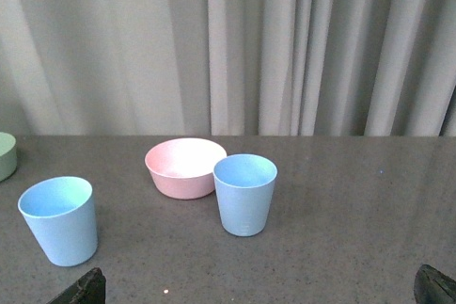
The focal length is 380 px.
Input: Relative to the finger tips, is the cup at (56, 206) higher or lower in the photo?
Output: higher
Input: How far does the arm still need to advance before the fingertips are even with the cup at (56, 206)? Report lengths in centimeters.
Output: 29.4 centimeters
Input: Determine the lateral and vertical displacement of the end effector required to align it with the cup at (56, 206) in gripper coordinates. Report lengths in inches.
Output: left: 8.2 inches and down: 6.4 inches
